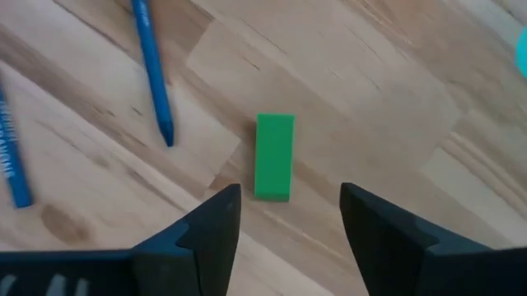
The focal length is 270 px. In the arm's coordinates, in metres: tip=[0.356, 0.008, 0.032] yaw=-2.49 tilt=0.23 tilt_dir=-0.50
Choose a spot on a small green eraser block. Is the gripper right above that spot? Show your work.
Small green eraser block: at (273, 154)
Spot straight below the gripper: (295, 172)
Error right in the picture ~ -0.011 m
Error up in the picture ~ 0.010 m
Picture right, in the arm's axes = (cos(yaw), sin(yaw)) = (cos(-2.49), sin(-2.49)) = (-0.795, -0.606)
Picture up, in the arm's axes = (-sin(yaw), cos(yaw)) = (0.606, -0.795)
Move = error right * picture right + error up * picture up = -0.011 * (-0.795, -0.606) + 0.010 * (0.606, -0.795) = (0.015, -0.001) m
New position = tip + move = (0.356, 0.008) + (0.015, -0.001) = (0.371, 0.007) m
Length of the move = sqrt(0.015**2 + (-0.001)**2) = 0.015 m
Lined up (within 0.02 m)? 0.015 < 0.02, so yes
